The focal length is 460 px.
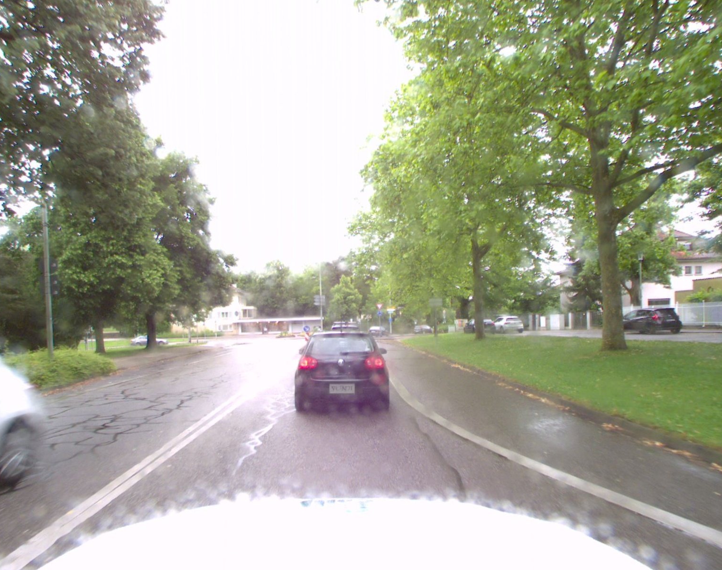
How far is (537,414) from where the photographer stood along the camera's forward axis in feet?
26.1

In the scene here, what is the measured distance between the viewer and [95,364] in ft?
54.3

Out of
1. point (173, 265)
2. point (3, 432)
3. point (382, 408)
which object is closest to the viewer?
point (3, 432)

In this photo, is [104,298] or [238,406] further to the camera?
[104,298]

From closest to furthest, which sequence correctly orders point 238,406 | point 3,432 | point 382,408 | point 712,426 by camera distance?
point 3,432 → point 712,426 → point 382,408 → point 238,406

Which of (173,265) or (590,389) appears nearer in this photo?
(590,389)

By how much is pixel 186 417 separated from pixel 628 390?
8.11 m

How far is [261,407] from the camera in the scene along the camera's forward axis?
28.1 ft

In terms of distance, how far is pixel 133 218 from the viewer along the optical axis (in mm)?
10633

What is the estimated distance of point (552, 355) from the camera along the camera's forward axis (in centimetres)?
1576

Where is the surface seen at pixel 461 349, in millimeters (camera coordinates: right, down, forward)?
(4918, 3232, 23175)

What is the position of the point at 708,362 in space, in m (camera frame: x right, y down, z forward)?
(8.11, 1.84, 11.33)

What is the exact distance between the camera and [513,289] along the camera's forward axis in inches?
2122

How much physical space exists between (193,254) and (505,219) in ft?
88.0

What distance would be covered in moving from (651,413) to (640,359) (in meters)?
6.42

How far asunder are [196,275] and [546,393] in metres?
32.7

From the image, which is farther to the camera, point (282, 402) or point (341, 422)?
point (282, 402)

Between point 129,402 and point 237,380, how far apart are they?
386 cm

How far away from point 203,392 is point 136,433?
14.3 ft

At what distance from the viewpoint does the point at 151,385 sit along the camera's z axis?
508 inches

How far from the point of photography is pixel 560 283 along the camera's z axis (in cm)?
5408

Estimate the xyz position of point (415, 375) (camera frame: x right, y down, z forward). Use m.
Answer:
(1.62, 2.76, 13.94)

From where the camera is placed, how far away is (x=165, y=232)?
32633mm
